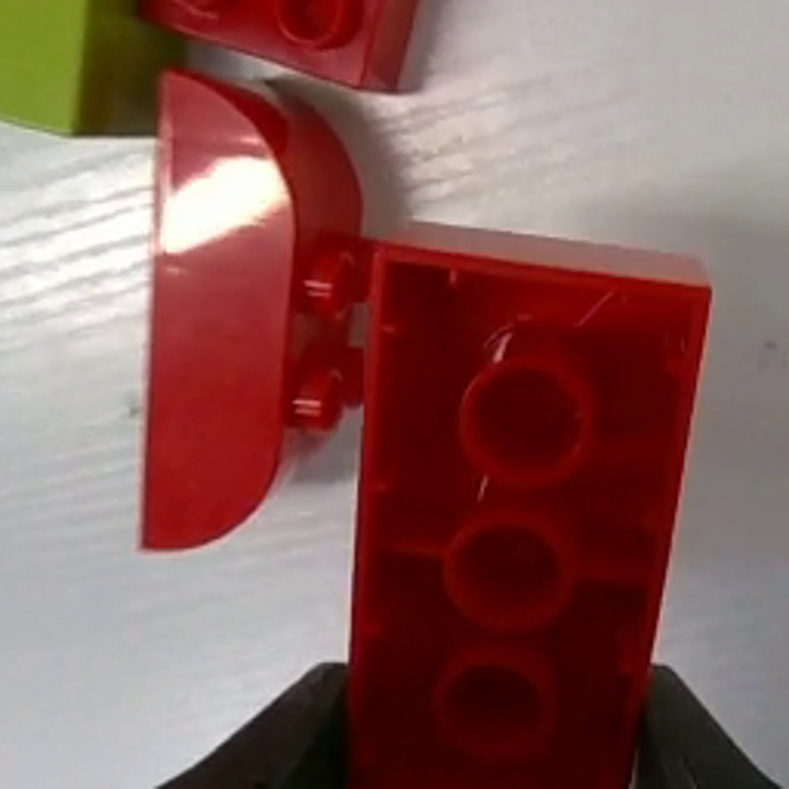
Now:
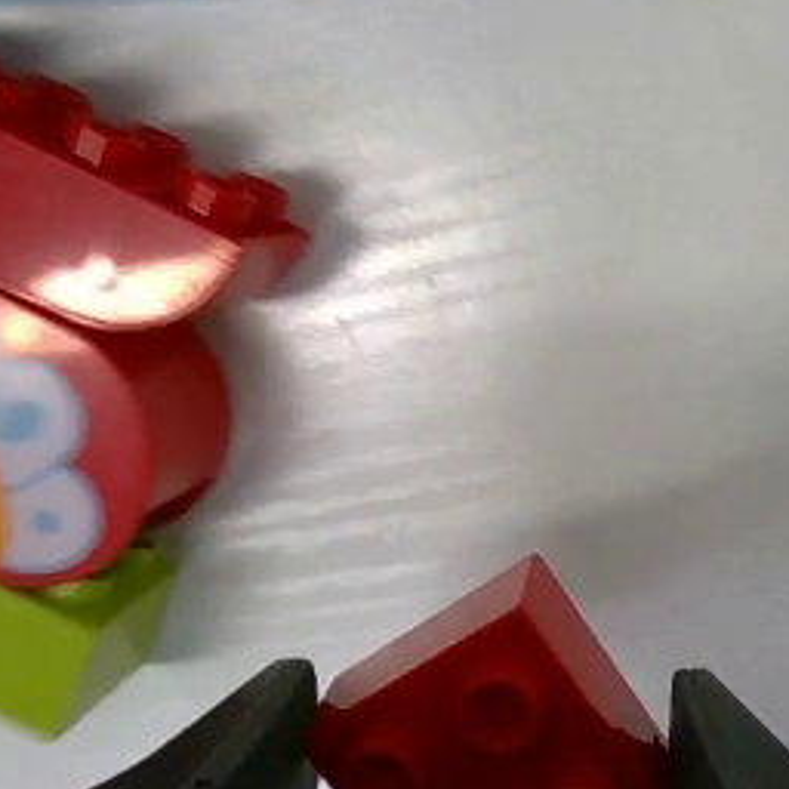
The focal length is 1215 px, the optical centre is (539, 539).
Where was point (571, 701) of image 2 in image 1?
moved
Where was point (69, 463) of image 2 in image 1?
out of view
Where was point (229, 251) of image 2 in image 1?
out of view
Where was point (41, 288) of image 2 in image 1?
out of view
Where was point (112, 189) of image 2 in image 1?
out of view
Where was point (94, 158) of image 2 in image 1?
out of view
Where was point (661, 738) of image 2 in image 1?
on the gripper
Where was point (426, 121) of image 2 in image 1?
out of view
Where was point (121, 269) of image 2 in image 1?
out of view
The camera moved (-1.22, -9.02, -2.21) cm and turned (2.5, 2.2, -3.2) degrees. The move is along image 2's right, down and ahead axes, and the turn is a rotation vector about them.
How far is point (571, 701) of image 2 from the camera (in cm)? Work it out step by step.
In image 1: it moved, so can't triangulate
Depth ≈ 13.0 cm
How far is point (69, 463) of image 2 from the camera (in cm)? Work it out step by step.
In image 1: out of view, so can't triangulate
Depth ≈ 16.0 cm
